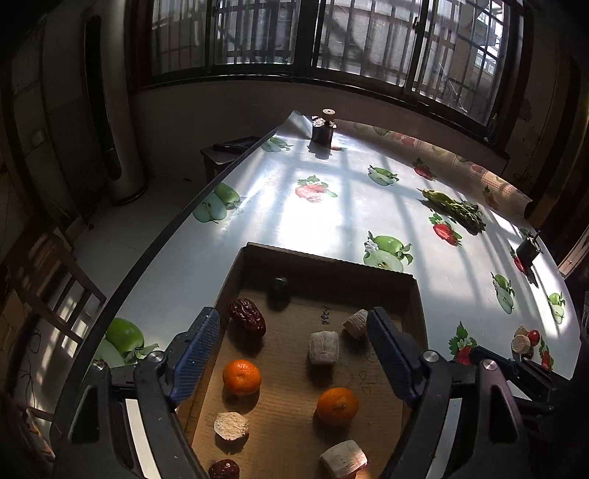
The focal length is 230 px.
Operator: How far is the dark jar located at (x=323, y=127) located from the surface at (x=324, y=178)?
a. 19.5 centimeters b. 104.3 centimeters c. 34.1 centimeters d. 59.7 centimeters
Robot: a
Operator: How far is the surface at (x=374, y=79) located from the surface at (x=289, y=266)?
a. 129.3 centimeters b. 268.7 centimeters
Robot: a
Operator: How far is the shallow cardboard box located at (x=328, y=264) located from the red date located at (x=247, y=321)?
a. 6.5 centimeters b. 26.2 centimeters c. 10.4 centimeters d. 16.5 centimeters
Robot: c
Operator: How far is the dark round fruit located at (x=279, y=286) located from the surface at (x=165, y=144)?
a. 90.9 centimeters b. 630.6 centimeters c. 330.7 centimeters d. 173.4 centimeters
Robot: d
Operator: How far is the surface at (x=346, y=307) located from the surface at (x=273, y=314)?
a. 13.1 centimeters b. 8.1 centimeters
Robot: b
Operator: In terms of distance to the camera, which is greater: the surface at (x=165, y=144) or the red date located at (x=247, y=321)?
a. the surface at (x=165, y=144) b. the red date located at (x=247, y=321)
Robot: a
